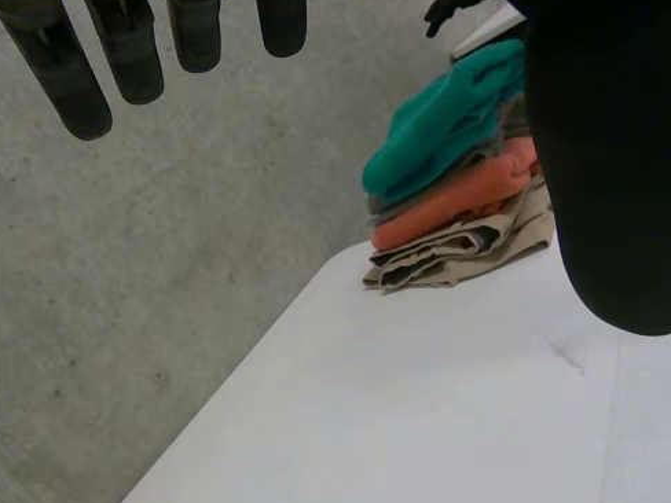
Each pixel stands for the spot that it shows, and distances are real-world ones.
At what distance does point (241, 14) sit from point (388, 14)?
602 mm

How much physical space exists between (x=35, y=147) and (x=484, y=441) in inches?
24.70

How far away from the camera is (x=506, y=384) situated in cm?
44.3

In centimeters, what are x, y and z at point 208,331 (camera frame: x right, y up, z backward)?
(-19.0, -12.0, -79.7)

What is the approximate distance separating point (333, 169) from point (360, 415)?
0.702 m

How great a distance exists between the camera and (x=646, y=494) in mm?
303

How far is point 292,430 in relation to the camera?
55.8 centimetres

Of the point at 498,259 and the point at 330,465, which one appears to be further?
the point at 498,259

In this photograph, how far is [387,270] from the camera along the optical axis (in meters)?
0.705

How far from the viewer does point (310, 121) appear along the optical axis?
3.661 feet

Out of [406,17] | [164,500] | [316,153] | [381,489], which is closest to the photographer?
[381,489]

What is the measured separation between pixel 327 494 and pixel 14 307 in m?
0.425

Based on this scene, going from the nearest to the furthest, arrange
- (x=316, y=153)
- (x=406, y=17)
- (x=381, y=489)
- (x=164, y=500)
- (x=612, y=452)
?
1. (x=612, y=452)
2. (x=381, y=489)
3. (x=164, y=500)
4. (x=316, y=153)
5. (x=406, y=17)

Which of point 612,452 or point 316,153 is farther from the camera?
point 316,153

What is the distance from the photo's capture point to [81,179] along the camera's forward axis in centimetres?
70.7

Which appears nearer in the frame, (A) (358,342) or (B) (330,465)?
(B) (330,465)

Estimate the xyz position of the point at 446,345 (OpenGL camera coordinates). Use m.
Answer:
(0.108, -0.093, -0.538)

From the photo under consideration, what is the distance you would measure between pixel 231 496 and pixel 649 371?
37.5 centimetres

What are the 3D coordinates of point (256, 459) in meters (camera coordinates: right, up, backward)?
(-0.081, -0.213, -0.546)

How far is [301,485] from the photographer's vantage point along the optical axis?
468 millimetres

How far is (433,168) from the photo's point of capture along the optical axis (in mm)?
630

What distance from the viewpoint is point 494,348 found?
0.494 metres

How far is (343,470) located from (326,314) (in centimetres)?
35.6
